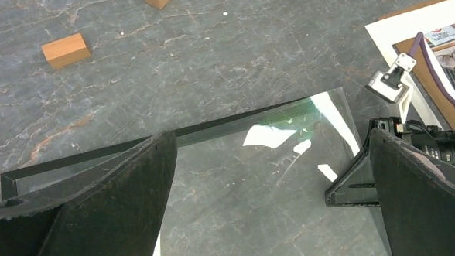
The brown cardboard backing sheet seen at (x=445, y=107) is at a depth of 21.3 in.
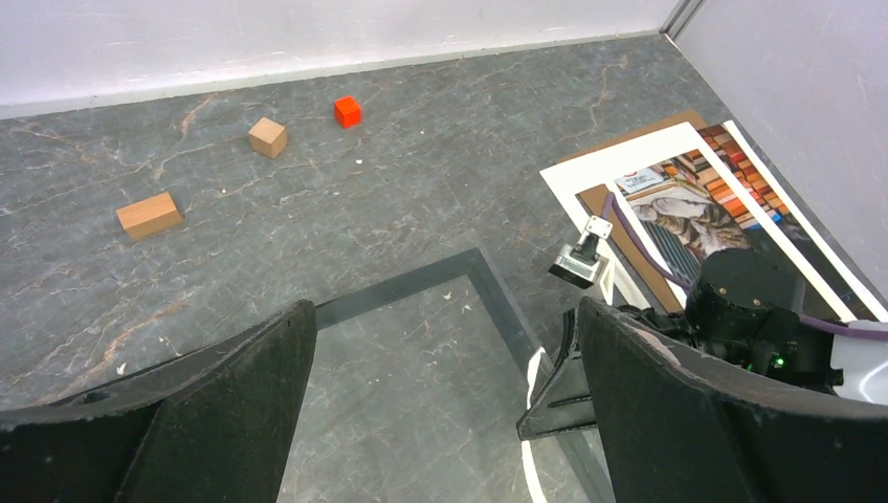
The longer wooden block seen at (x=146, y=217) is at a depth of 17.6 in.
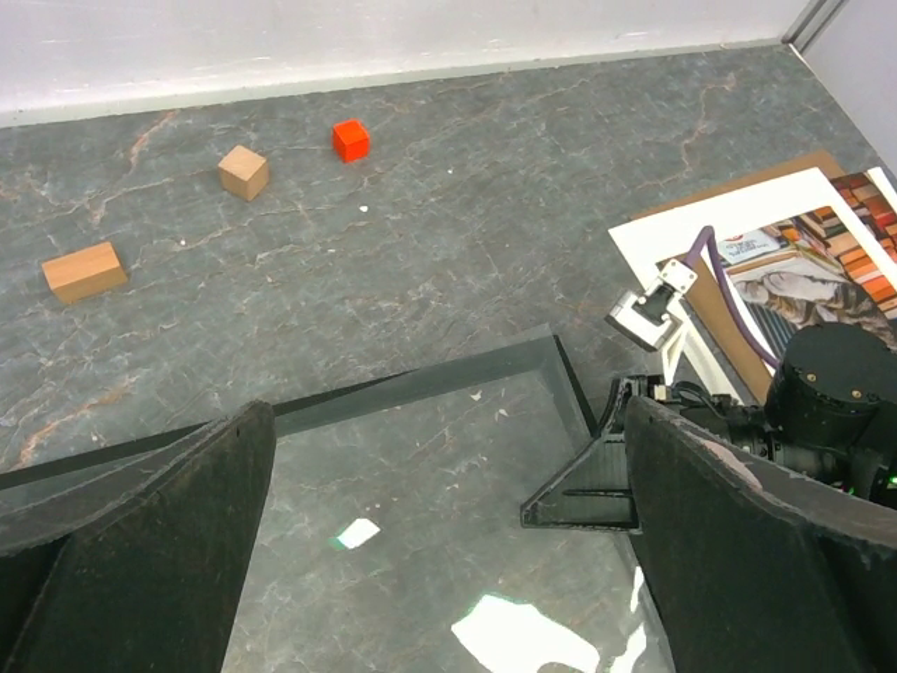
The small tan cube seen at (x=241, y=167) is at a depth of 20.2 in.
